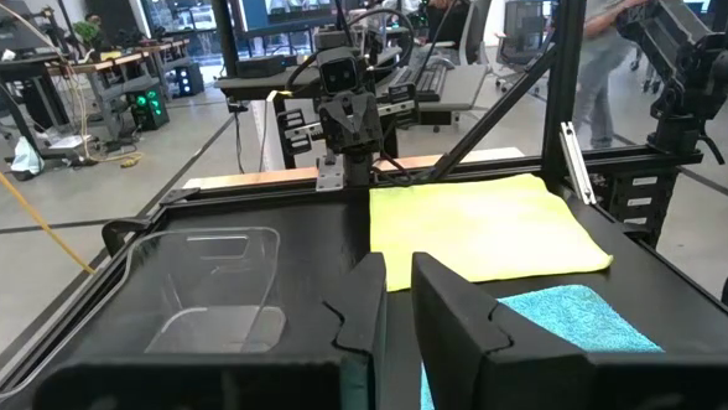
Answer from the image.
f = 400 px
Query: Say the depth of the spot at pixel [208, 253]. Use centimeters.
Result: 47 centimetres
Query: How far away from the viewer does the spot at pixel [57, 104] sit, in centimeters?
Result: 378 centimetres
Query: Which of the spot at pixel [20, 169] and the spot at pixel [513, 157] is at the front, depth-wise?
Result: The spot at pixel [513, 157]
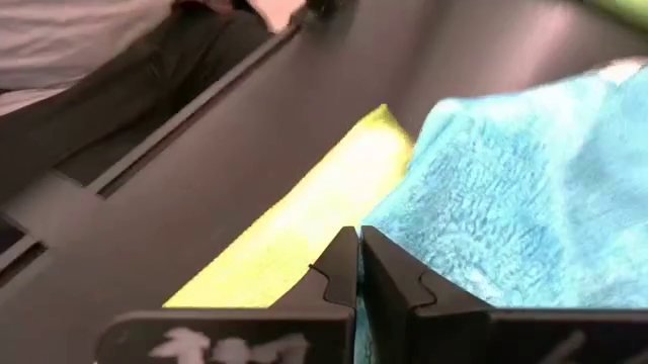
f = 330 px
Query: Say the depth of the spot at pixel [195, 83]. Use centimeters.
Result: 52 centimetres
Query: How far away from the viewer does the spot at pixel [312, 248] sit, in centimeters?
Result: 13 centimetres
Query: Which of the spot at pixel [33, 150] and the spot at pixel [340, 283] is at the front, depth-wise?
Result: The spot at pixel [340, 283]
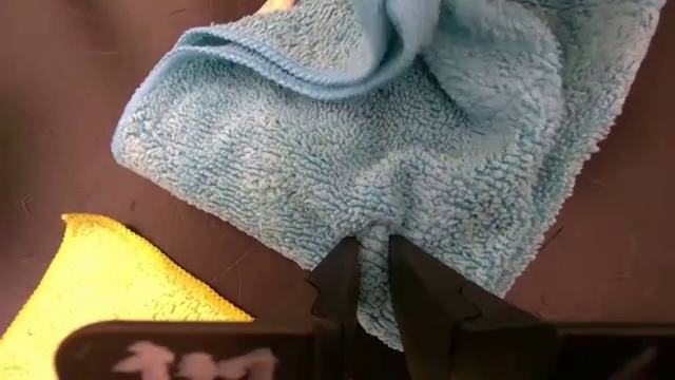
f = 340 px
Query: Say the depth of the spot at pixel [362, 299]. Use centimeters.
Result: 11 centimetres
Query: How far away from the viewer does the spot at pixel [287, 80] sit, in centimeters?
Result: 13 centimetres
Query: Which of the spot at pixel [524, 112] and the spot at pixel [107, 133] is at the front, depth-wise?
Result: The spot at pixel [524, 112]
